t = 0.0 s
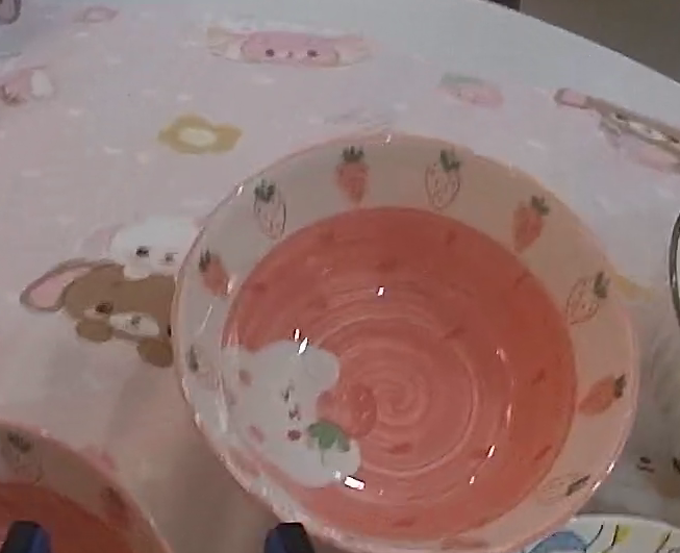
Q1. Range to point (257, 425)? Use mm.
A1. 180mm

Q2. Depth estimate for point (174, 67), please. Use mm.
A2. 305mm

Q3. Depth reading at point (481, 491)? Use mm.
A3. 174mm

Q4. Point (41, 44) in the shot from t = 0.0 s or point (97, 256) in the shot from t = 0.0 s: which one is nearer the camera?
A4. point (97, 256) in the shot from t = 0.0 s

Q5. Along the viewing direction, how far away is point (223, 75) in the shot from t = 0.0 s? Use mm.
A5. 300mm

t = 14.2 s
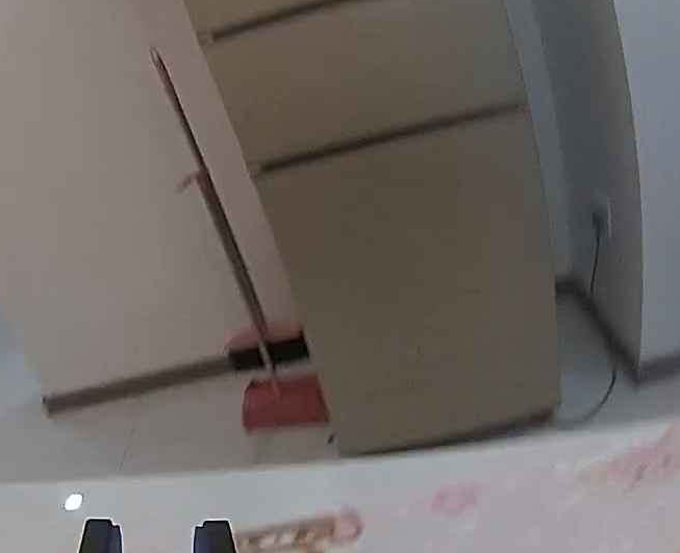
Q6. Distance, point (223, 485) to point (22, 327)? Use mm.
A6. 1608mm

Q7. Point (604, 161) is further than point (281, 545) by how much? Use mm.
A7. 1040mm

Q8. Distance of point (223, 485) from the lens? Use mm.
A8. 395mm

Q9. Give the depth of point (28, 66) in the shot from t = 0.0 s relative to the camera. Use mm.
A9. 309mm

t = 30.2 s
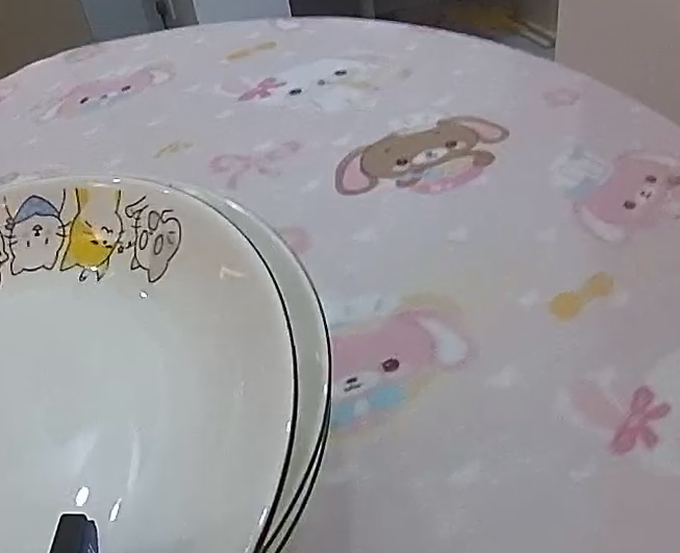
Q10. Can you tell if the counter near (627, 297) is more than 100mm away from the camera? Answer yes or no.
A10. yes

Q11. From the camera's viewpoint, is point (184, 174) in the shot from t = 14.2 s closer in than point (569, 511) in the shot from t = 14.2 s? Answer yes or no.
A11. no

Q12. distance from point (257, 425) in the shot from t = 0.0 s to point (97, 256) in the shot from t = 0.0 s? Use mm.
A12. 103mm

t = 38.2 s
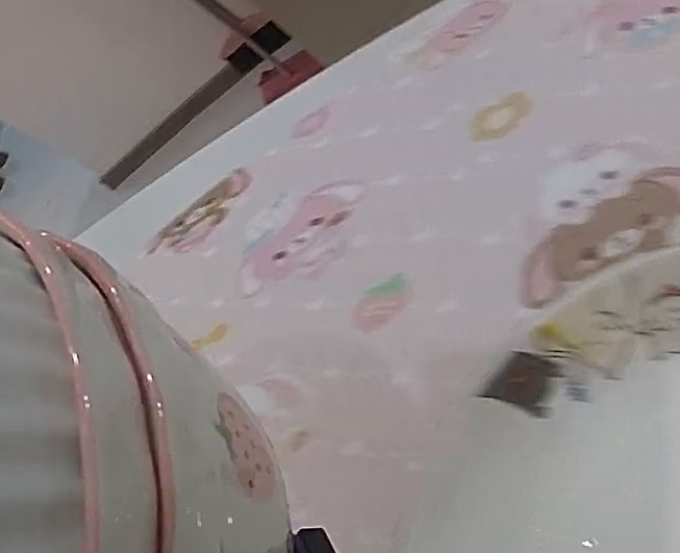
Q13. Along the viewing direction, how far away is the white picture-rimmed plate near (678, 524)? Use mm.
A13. 191mm

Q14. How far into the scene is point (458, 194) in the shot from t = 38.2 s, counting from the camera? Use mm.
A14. 317mm

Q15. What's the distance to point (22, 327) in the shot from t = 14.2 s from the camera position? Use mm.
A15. 1746mm

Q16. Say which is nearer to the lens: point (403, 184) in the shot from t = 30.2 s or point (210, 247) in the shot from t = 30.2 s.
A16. point (210, 247) in the shot from t = 30.2 s

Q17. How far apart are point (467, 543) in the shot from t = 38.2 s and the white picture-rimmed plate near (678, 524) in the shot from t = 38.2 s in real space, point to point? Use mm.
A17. 79mm

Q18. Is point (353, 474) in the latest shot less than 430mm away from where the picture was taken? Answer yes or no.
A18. yes

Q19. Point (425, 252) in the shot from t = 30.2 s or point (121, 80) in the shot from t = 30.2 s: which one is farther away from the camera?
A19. point (121, 80) in the shot from t = 30.2 s

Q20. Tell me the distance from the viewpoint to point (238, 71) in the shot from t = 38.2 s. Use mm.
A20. 1767mm

